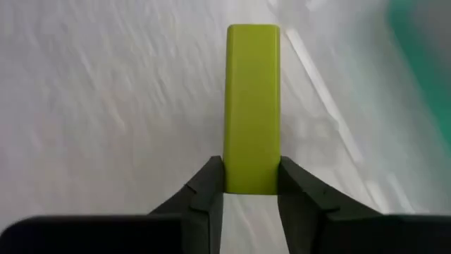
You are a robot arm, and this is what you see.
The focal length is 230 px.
Quick check: width of the bright yellow block at (251, 156), in millimeters? Use a full sentence.
=> The real width of the bright yellow block at (251, 156) is roughly 23 mm.
Along whichever side is longest, how long is the bright yellow block at (251, 156), in millimeters? Use a full sentence.
=> Along its longest axis, the bright yellow block at (251, 156) measures 72 mm.
How far away from the viewer does the bright yellow block at (251, 156) sit, in millimeters? Use a full sentence.
=> The bright yellow block at (251, 156) lies at roughly 95 mm from the camera.
